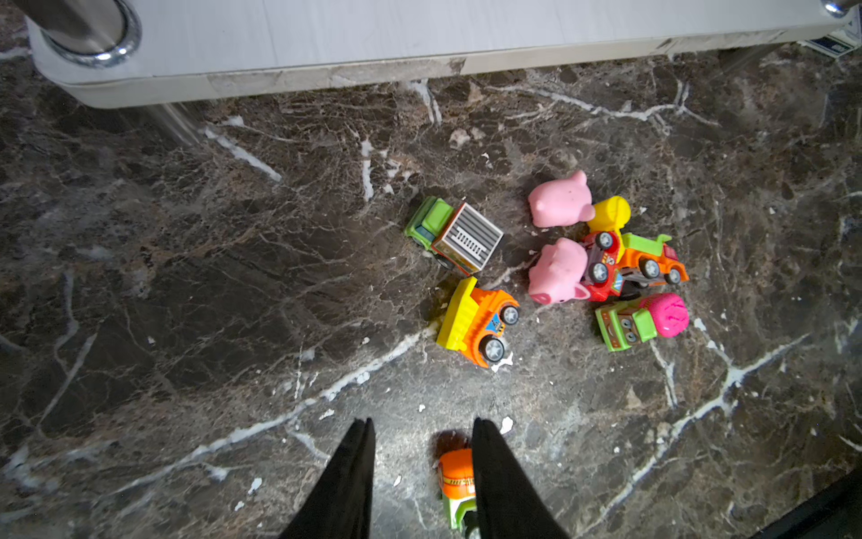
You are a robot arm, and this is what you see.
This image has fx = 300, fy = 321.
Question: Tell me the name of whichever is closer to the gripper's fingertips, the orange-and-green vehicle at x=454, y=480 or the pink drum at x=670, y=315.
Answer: the orange-and-green vehicle

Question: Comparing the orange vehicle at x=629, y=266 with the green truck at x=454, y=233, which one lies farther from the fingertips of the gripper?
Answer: the orange vehicle

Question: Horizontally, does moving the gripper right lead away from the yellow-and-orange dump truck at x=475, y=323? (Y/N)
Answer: N

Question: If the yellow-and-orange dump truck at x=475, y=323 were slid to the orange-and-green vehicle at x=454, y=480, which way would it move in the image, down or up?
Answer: down

